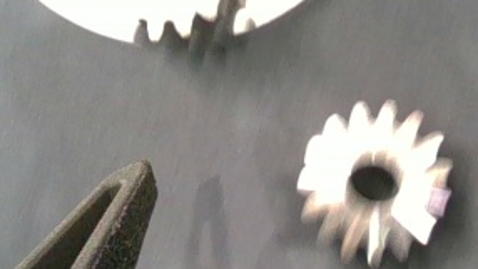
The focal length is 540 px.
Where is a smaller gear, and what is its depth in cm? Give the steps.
Location: (375, 201)
Edges: (304, 163), (444, 202)
Size in pixels = √((444 - 304)² + (202 - 163)²) = 145 px
True size ≈ 4.2 cm
Depth = focal length · true size / size in pixels = 540 · 4.2 / 145 = 15.6 cm
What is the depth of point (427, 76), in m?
0.176
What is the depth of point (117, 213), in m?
0.102
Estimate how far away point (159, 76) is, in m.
0.178
